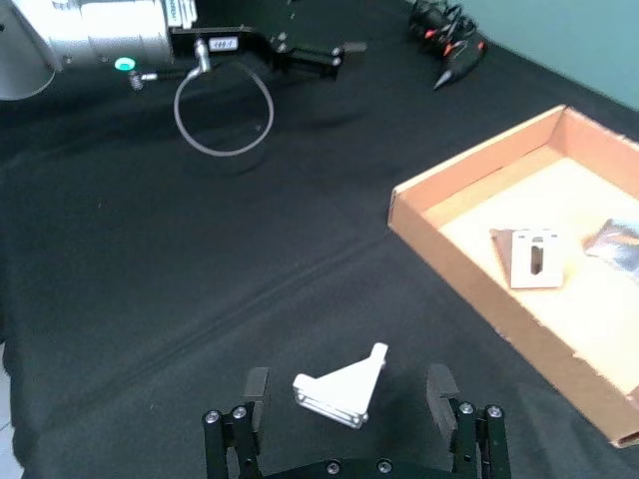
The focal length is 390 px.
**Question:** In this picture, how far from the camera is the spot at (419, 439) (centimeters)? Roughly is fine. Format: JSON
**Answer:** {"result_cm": 22}

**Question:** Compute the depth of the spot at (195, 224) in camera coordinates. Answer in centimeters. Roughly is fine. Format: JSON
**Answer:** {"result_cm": 32}

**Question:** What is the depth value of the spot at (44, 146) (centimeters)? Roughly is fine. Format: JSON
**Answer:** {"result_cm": 38}

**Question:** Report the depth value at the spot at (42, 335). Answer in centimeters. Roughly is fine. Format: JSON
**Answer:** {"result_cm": 26}

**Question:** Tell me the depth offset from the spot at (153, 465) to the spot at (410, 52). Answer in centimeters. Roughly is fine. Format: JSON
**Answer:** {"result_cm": 29}

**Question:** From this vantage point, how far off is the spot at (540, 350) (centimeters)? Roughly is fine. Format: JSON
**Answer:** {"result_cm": 23}

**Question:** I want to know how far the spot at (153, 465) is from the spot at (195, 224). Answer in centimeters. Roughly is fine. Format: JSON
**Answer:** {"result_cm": 17}

